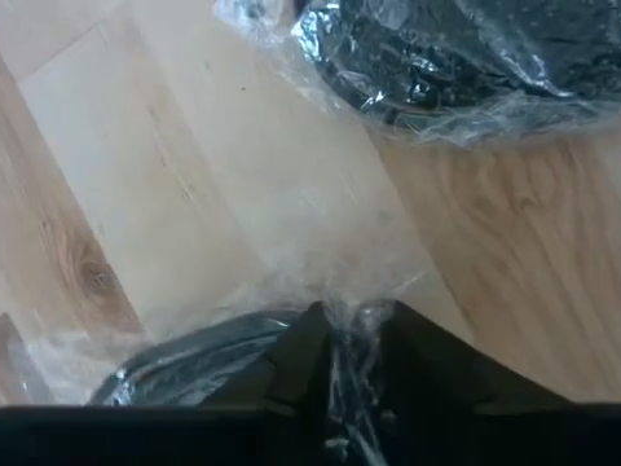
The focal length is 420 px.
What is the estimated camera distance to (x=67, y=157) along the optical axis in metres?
0.134

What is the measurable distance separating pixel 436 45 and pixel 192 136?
2.83 inches

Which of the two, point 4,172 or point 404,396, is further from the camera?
point 4,172

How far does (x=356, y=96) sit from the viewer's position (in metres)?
0.112

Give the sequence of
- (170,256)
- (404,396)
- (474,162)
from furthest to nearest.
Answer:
(170,256)
(474,162)
(404,396)

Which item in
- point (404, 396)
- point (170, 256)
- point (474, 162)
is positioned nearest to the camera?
point (404, 396)

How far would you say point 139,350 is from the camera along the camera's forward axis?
0.136 meters

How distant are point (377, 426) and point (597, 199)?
0.267 feet

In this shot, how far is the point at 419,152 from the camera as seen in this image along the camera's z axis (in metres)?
0.111

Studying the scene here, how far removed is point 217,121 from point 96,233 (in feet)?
0.179

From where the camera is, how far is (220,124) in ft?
0.401

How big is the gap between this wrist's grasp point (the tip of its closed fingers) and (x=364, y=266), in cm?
1.4

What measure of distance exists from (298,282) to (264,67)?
2.42 inches

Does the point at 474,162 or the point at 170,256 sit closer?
the point at 474,162

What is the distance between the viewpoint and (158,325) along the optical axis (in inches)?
5.26

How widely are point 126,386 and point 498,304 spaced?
0.114 metres

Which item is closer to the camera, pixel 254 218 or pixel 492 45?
pixel 492 45

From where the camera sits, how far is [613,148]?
0.101 metres

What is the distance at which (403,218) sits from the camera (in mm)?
113

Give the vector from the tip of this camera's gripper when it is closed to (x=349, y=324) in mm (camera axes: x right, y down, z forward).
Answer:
(-2, 5, 6)

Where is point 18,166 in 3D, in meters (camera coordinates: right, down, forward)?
(-0.096, -0.022, 0.139)

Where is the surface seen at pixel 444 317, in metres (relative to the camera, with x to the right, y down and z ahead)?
(0.037, 0.023, 0.113)

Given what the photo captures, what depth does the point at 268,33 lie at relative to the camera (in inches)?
4.58

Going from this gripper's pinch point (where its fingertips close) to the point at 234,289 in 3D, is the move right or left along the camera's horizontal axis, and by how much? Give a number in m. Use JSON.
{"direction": "left", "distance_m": 0.036}

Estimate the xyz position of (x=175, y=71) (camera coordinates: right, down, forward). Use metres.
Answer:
(-0.040, -0.047, 0.124)

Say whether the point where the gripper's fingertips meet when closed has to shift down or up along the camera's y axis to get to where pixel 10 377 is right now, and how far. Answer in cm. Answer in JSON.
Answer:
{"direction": "down", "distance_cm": 3.1}

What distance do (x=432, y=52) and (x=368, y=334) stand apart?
0.075 meters
